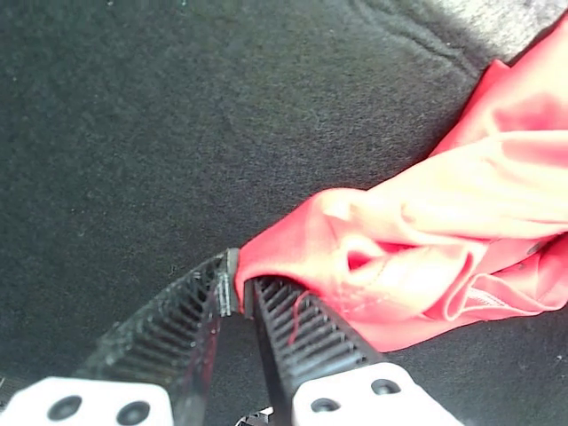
Q1. Would pixel (398,46) be more than 10 cm from the camera in this shot? Yes or no?
A1. Yes

Q2. Tell me which of pixel (114,140) and pixel (85,313) is more distant from the lens. Tell me briefly.
A2. That's pixel (85,313).

Q3. How far away does pixel (534,358) sit from the point where this was shot (cm)? Tell me briefly.
A3. About 25.1 cm.

Q4. Looking at this photo, what's the depth of pixel (16,168) (cm)? Tell me briefly.
A4. Estimated at 21.4 cm.

